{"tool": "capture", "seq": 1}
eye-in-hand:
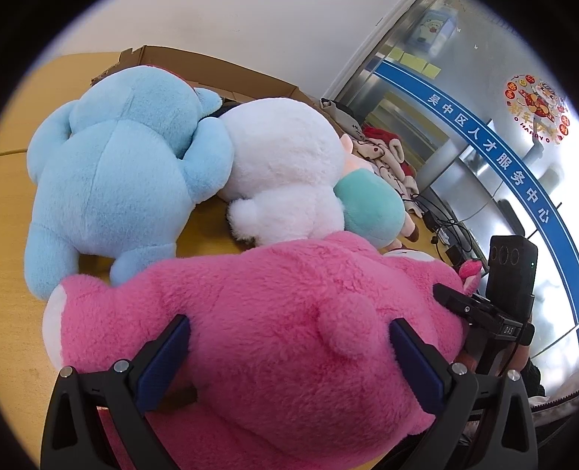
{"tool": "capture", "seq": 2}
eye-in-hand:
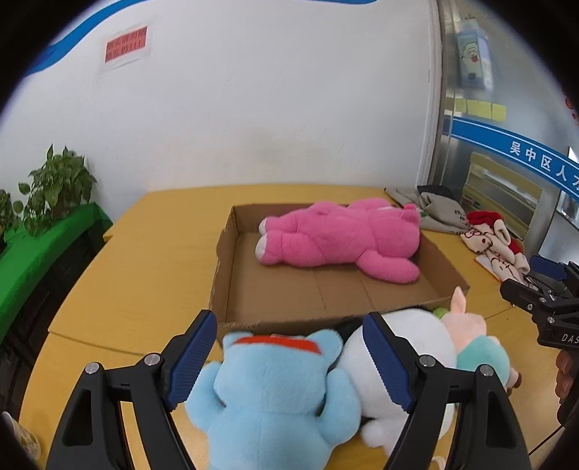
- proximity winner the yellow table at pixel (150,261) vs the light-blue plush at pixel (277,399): the light-blue plush
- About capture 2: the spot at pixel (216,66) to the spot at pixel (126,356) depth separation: 0.448 meters
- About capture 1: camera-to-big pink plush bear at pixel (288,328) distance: 0.093 meters
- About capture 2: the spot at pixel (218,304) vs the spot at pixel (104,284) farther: the spot at pixel (104,284)
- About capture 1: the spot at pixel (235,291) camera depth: 0.106 meters
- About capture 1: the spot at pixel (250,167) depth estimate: 0.181 meters
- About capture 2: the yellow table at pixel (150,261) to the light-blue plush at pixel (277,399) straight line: 0.447 meters
